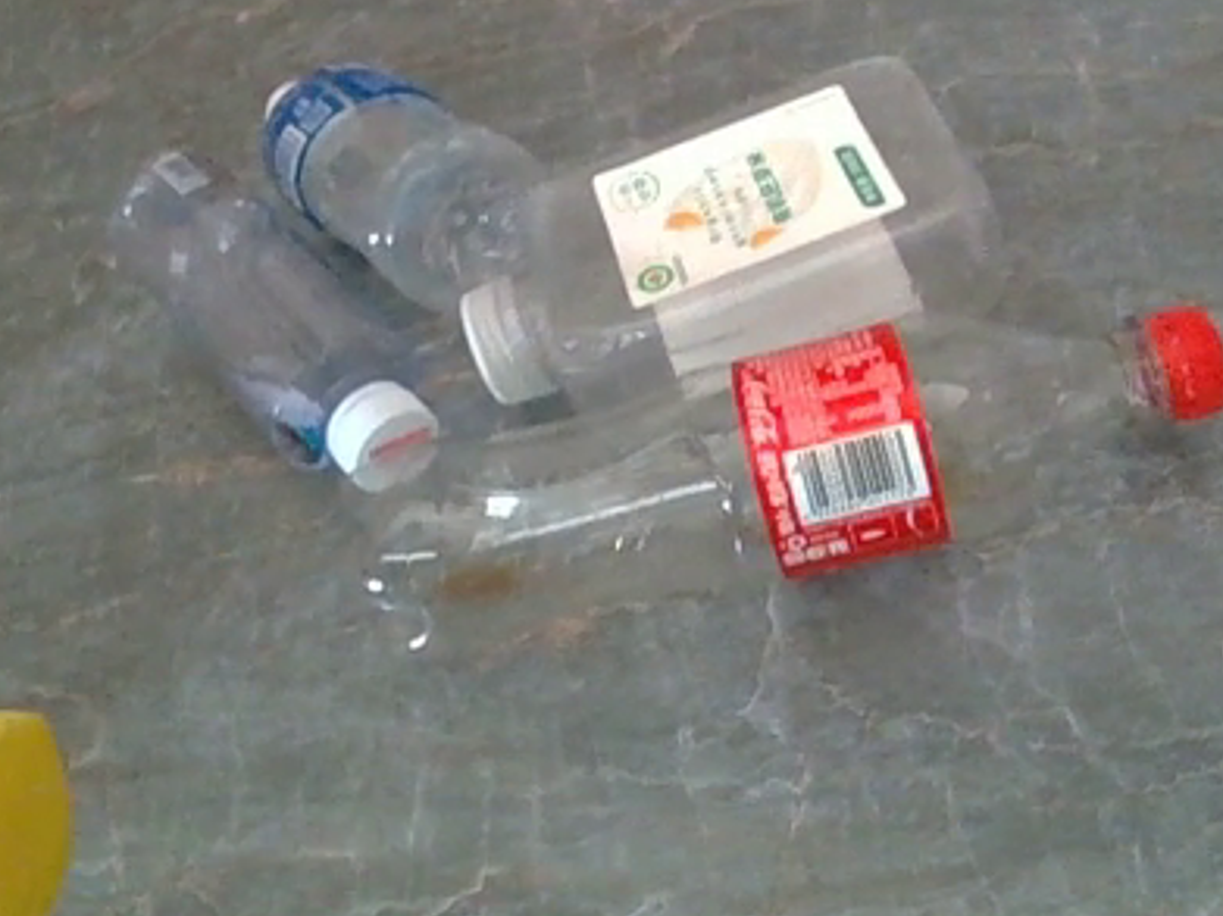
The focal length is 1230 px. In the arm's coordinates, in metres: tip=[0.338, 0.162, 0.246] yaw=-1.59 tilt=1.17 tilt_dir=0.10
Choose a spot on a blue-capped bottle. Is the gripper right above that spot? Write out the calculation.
Blue-capped bottle: pixel (417, 186)
Where the gripper would land: below the image
Offset right in the image: about -0.127 m
Offset up in the image: about 0.250 m
Image right, in the arm's axes = (cos(yaw), sin(yaw)) = (cos(-1.59), sin(-1.59)) = (-0.019, -1.000)
Image up, in the arm's axes = (-sin(yaw), cos(yaw)) = (1.000, -0.019)
Move = offset right * image right + offset up * image up = -0.127 * (-0.019, -1.000) + 0.250 * (1.000, -0.019) = (0.252, 0.122) m
New position = tip + move = (0.338, 0.162) + (0.252, 0.122) = (0.590, 0.284) m
Length of the move = sqrt(0.252^2 + 0.122^2) = 0.280 m
Lined up (within 0.02 m)? 0.280 >= 0.02, so no
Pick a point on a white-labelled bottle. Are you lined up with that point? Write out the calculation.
White-labelled bottle: pixel (304, 357)
Where the gripper would land: below the image
Offset right in the image: about -0.169 m
Offset up in the image: about 0.205 m
Image right, in the arm's axes = (cos(yaw), sin(yaw)) = (cos(-1.59), sin(-1.59)) = (-0.019, -1.000)
Image up, in the arm's axes = (-sin(yaw), cos(yaw)) = (1.000, -0.019)
Move = offset right * image right + offset up * image up = -0.169 * (-0.019, -1.000) + 0.205 * (1.000, -0.019) = (0.208, 0.165) m
New position = tip + move = (0.338, 0.162) + (0.208, 0.165) = (0.546, 0.327) m
Length of the move = sqrt(0.208^2 + 0.165^2) = 0.265 m
Lined up (within 0.02 m)? 0.265 >= 0.02, so no
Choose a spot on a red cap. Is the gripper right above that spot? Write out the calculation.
Red cap: pixel (1190, 342)
Where the gripper would land: below the image
Offset right in the image: about 0.088 m
Offset up in the image: about 0.164 m
Image right, in the arm's axes = (cos(yaw), sin(yaw)) = (cos(-1.59), sin(-1.59)) = (-0.019, -1.000)
Image up, in the arm's axes = (-sin(yaw), cos(yaw)) = (1.000, -0.019)
Move = offset right * image right + offset up * image up = 0.088 * (-0.019, -1.000) + 0.164 * (1.000, -0.019) = (0.162, -0.091) m
New position = tip + move = (0.338, 0.162) + (0.162, -0.091) = (0.500, 0.071) m
Length of the move = sqrt(0.162^2 + (-0.091)^2) = 0.186 m
Lined up (within 0.02 m)? 0.186 >= 0.02, so no
